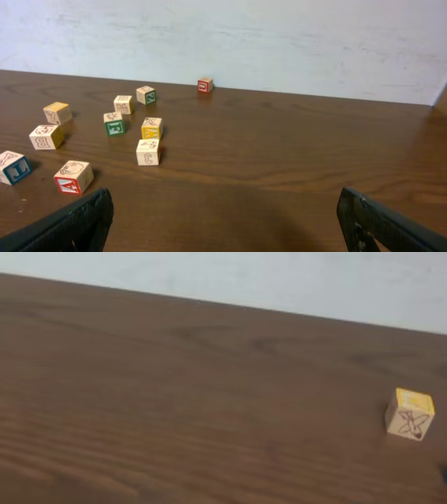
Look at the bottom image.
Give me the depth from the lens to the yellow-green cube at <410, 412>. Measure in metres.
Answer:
0.422 metres.
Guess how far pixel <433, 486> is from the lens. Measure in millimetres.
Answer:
384 millimetres.
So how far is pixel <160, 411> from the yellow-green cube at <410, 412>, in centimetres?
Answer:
21.2 centimetres.
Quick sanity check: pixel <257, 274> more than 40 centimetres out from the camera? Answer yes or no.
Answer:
Yes.
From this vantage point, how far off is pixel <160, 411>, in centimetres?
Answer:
40.6 centimetres.
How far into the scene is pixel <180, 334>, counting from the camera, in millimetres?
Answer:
532 millimetres.
